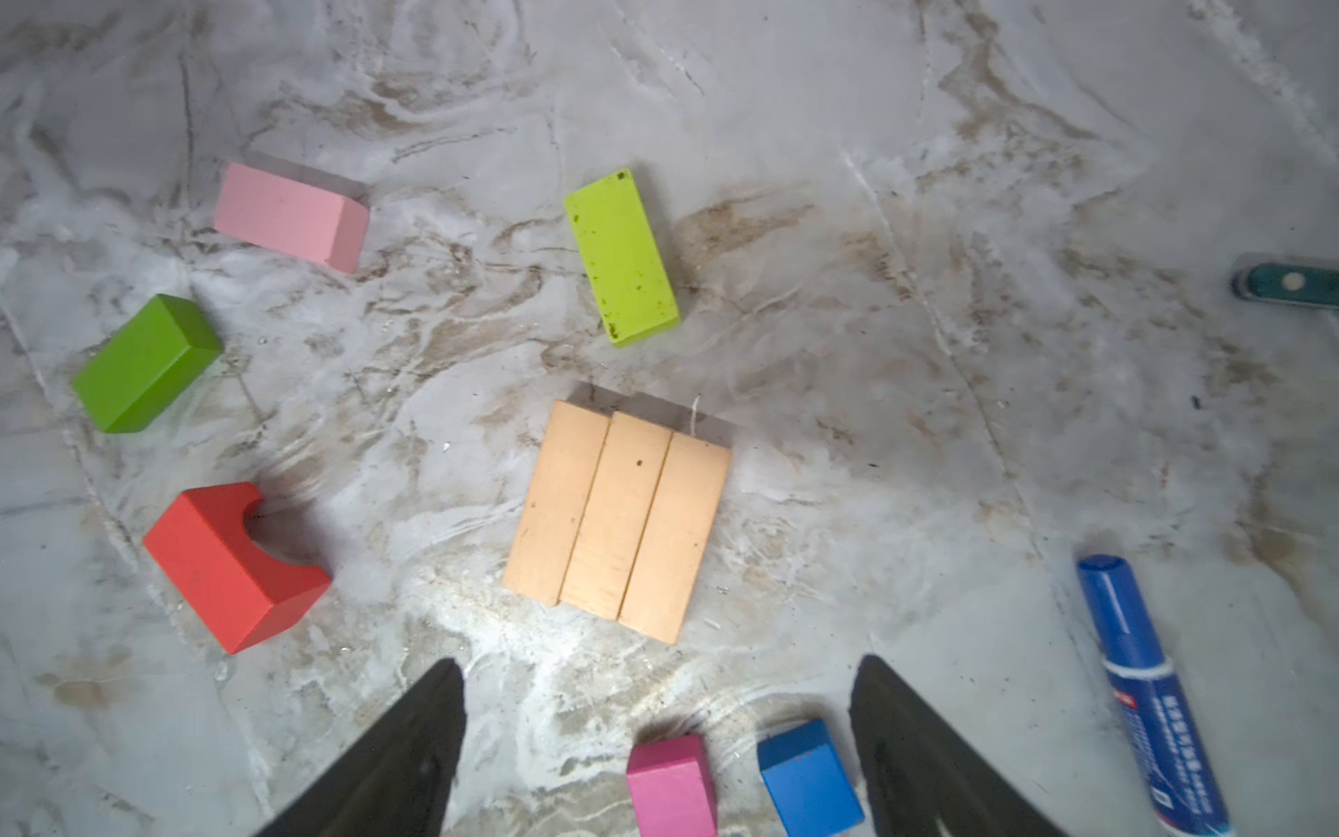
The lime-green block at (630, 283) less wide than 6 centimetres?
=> yes
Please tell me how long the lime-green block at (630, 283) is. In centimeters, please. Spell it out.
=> six centimetres
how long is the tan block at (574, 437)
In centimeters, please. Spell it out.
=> seven centimetres
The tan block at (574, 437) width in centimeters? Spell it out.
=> two centimetres
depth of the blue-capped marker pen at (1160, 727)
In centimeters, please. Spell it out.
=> sixteen centimetres
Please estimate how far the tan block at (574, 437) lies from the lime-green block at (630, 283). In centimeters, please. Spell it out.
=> six centimetres
